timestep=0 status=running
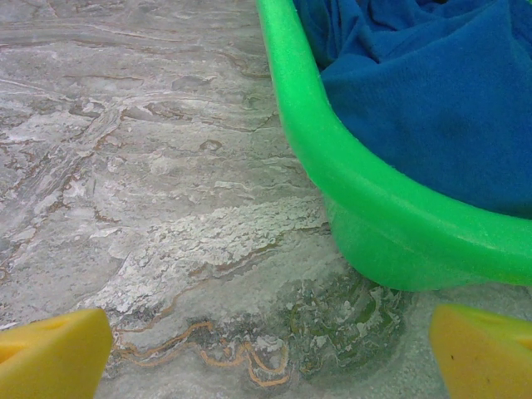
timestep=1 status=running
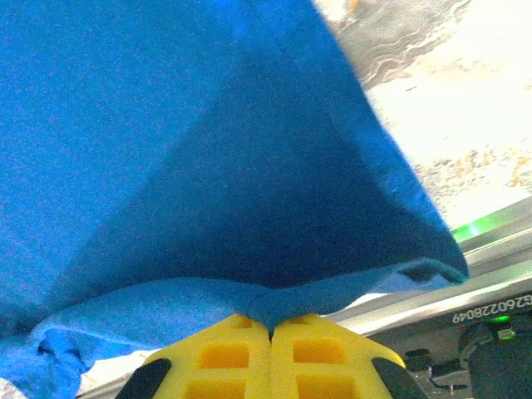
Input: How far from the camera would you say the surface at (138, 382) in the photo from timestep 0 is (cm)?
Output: 13.3 cm
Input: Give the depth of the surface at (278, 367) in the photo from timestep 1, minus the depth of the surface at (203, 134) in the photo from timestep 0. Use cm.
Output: -16.4 cm
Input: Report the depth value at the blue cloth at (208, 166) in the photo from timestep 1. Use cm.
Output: 16.9 cm
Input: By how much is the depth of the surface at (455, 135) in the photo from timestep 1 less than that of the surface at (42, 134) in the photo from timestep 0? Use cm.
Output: 9.5 cm
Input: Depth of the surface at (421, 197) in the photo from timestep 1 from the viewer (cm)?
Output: 14.5 cm
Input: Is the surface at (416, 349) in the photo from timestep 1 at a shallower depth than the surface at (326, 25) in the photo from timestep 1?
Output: No
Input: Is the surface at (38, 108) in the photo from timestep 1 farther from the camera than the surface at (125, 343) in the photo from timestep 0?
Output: Yes
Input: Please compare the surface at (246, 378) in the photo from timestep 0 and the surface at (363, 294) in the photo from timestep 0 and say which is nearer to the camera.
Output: The surface at (246, 378) in the photo from timestep 0
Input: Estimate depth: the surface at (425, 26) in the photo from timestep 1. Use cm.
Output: 11.0 cm
